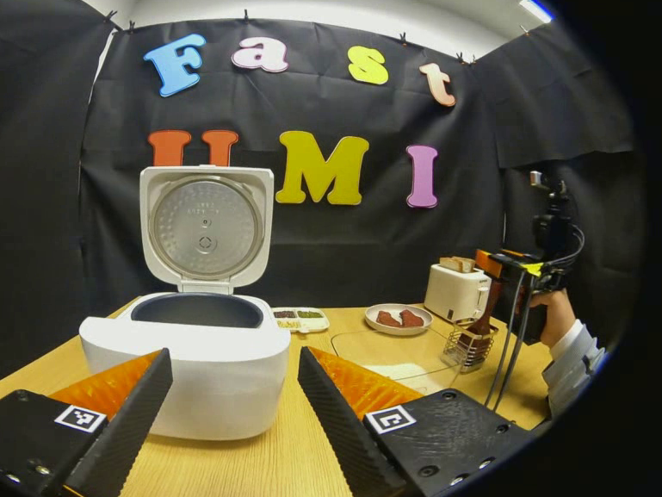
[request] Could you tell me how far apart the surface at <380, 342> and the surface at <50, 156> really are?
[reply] 118.2 centimeters.
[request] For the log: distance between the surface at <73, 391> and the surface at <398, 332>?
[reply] 70.4 centimeters.
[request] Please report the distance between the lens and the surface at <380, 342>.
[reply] 64.1 centimeters.
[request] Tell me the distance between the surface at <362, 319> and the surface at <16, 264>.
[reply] 108.7 centimeters.
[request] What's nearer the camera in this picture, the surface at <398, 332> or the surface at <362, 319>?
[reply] The surface at <398, 332>.
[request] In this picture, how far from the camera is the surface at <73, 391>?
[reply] 6.0 centimeters.
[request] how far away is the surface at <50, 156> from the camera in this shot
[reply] 48.0 centimeters.
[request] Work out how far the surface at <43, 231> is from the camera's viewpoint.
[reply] 50.2 centimeters.
